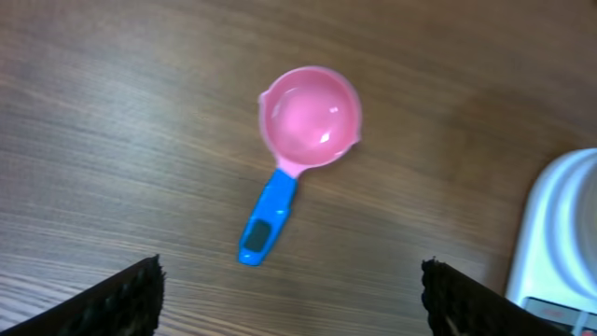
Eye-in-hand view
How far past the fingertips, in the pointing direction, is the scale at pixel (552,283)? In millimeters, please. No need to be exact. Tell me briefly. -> The scale is 133 millimeters ahead.
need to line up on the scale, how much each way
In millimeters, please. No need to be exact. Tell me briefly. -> Approximately 236 millimeters to the right and 145 millimeters down.
